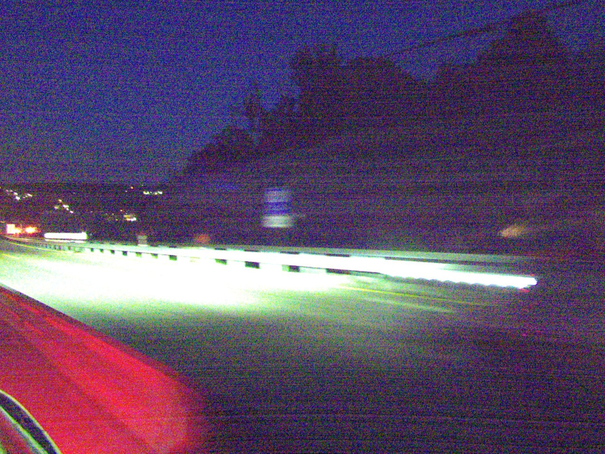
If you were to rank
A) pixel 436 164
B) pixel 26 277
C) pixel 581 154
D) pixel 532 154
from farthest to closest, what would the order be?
pixel 436 164, pixel 532 154, pixel 581 154, pixel 26 277

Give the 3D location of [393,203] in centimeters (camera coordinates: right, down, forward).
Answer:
(1386, -348, 5659)

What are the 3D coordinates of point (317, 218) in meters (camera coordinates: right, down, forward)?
(2.73, -1.53, 67.43)

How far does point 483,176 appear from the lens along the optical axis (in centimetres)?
4788

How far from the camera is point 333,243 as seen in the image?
58685 millimetres

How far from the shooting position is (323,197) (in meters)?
66.9

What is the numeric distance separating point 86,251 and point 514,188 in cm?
4538

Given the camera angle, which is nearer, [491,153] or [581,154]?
[581,154]

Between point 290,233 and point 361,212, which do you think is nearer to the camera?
point 361,212

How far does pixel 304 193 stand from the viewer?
70.8m

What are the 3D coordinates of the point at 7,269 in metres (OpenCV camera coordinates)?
(-12.31, 1.75, 16.27)

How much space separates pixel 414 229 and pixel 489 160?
42.8ft

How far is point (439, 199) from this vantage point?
169ft

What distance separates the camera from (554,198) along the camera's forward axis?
1661 inches

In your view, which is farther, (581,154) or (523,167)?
(523,167)

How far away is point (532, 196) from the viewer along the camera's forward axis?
43708 mm

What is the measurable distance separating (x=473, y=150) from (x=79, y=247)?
47741 mm

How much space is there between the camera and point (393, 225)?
184ft

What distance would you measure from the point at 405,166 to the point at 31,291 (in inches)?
2077

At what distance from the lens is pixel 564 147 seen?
42498 mm

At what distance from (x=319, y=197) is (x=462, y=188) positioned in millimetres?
25726

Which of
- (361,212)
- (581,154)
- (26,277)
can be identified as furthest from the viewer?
(361,212)

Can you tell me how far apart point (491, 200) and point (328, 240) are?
27671 mm
